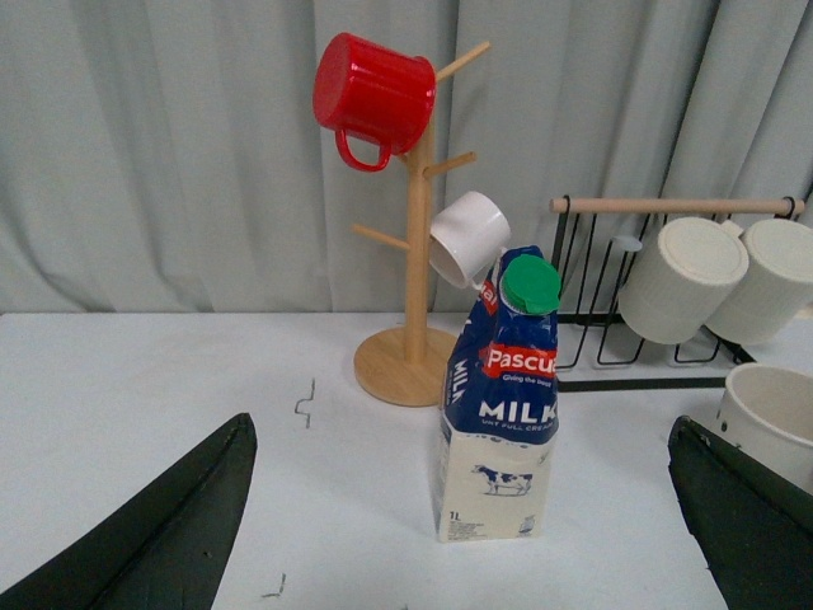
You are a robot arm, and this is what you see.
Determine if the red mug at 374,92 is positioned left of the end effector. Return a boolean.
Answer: true
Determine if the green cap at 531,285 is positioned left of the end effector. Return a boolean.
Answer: false
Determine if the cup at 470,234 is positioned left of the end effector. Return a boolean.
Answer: false
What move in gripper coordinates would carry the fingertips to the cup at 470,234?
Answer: 5.0 cm to the right, then 9.9 cm down, then 35.6 cm forward
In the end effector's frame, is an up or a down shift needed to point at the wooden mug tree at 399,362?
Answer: down
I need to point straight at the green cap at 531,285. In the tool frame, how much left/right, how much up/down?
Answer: 5.6 cm to the right, then 4.9 cm down
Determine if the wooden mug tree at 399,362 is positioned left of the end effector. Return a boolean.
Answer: true
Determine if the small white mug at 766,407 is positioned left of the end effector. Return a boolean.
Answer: false
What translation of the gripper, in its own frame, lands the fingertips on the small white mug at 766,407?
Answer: 28.9 cm to the right, then 20.6 cm down, then 24.3 cm forward
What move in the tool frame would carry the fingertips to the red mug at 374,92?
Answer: 3.1 cm to the left, then 2.7 cm up, then 29.9 cm forward
